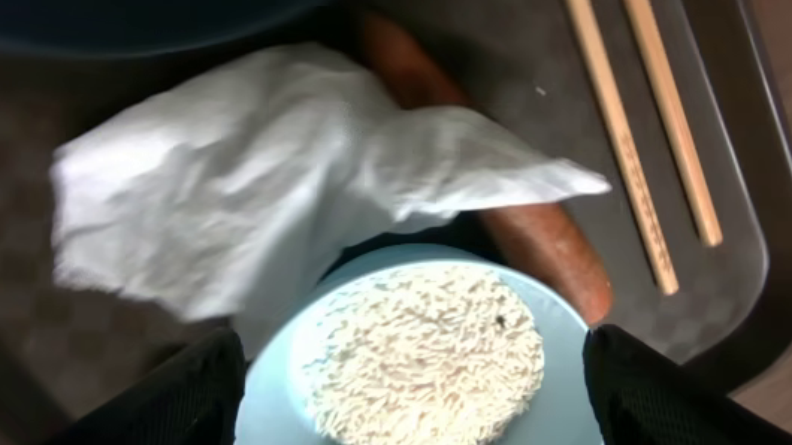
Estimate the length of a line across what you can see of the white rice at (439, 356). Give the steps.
Actual size ~ 8.2 cm
Edge pixels: (322, 356), (543, 356)
Size in the image = 543 - 322 = 221 px
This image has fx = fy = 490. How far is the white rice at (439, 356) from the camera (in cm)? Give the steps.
Depth = focal length * actual size / size in the image = 490 * 8.2 / 221 = 18.2 cm
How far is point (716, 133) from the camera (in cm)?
19.2
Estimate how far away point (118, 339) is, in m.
0.172
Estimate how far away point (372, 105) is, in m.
0.145
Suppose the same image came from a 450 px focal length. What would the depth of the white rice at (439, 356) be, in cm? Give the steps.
Depth = focal length * actual size / size in the image = 450 * 8.2 / 221 = 16.7 cm
